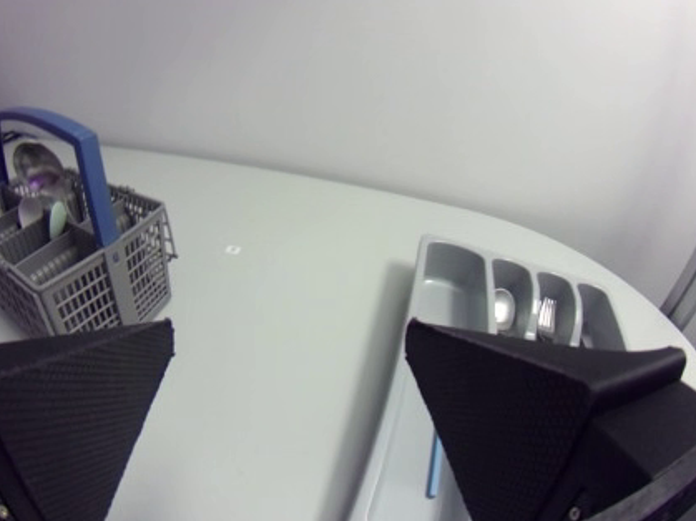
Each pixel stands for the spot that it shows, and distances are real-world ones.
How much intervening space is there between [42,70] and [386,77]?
809 mm

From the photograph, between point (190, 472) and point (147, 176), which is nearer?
point (190, 472)

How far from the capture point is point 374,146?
65.9 cm

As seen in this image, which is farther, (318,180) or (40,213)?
(318,180)

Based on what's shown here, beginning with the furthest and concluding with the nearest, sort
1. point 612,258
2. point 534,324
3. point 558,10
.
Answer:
point 612,258, point 558,10, point 534,324

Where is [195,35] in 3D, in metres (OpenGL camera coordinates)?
(-0.269, 0.413, -0.561)

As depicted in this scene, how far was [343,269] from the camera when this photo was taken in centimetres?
47.7

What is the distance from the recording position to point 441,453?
282 millimetres

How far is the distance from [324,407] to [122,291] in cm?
20.2

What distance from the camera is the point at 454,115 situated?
23.93 inches

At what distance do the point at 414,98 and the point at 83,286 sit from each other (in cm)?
56.8

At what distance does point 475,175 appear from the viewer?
2.183ft

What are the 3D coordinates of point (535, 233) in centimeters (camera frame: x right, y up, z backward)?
(36.0, 4.6, -65.7)

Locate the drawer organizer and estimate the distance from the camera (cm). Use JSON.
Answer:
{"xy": [444, 286], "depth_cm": 47.6}

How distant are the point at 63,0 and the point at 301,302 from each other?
2.733 ft

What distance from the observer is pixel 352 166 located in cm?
68.5

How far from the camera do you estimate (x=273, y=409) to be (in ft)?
0.988

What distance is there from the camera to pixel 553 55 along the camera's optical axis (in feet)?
1.691
